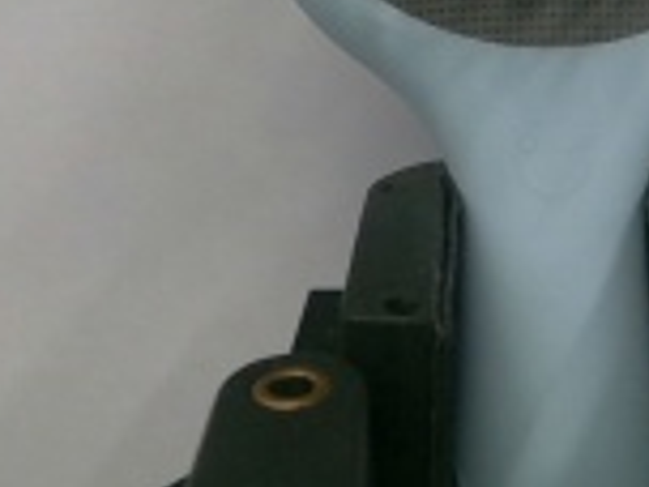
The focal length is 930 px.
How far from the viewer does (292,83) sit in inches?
6.52

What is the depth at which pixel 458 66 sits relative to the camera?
9.3 cm

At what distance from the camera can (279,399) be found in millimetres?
72

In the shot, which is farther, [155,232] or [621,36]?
[155,232]

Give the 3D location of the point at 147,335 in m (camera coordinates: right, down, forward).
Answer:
(-0.027, 0.014, 0.151)

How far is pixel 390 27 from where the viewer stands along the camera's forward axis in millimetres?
94

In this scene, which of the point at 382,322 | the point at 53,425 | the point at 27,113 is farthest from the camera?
the point at 27,113

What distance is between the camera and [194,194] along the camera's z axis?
0.526ft

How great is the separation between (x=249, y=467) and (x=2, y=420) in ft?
0.32

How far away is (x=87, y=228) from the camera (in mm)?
162

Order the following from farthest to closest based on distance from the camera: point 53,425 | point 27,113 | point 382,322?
point 27,113 → point 53,425 → point 382,322

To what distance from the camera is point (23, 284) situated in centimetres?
16.0

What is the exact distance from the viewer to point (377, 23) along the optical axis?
0.09 m

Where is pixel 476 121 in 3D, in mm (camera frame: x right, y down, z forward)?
(15, -12, 92)

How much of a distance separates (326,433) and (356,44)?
0.05 m

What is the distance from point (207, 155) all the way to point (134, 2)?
40mm

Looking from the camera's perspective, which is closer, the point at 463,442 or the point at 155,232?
the point at 463,442

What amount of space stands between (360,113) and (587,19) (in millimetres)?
72

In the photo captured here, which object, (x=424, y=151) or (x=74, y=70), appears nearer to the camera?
(x=424, y=151)

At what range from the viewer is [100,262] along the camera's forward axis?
158 millimetres

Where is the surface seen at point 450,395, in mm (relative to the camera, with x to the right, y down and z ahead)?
(11, 13, 80)

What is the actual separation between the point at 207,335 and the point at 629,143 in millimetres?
79

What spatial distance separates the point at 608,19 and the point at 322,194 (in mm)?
73
